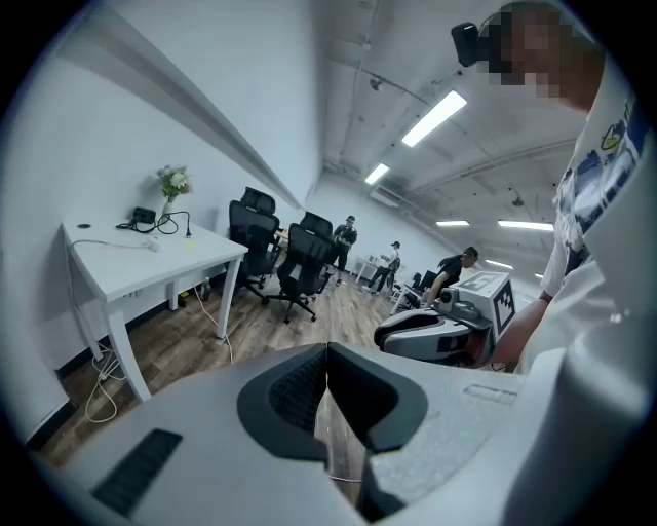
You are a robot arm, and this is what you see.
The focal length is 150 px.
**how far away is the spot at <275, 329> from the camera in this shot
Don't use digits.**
One hundred forty-five centimetres.

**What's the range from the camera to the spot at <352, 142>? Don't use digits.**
Three hundred thirty-seven centimetres.

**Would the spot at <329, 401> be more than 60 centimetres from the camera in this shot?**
Yep.

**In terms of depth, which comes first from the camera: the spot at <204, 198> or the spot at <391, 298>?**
The spot at <204, 198>.

